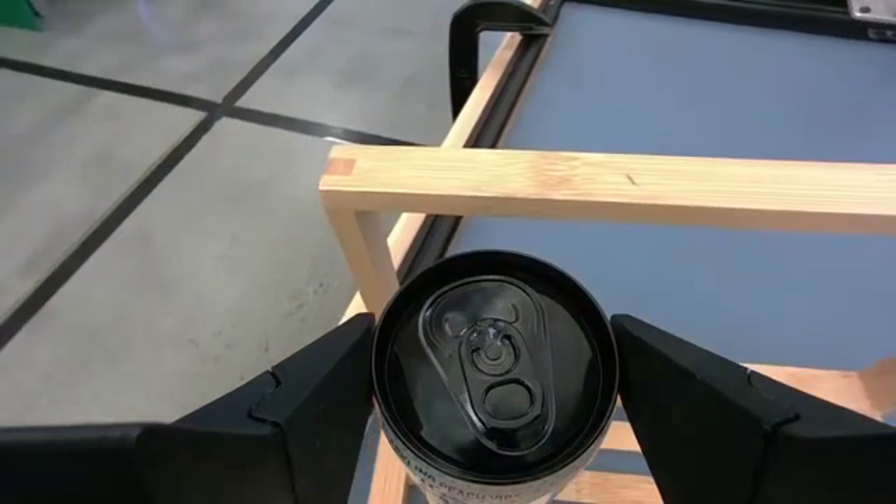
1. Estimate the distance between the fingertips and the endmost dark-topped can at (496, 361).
approx. 15 millimeters
